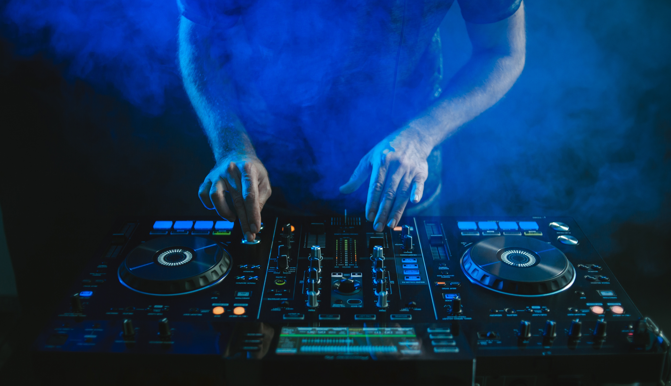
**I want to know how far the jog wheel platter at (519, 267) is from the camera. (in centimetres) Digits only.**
81.6

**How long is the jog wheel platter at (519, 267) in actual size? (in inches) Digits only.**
6.1

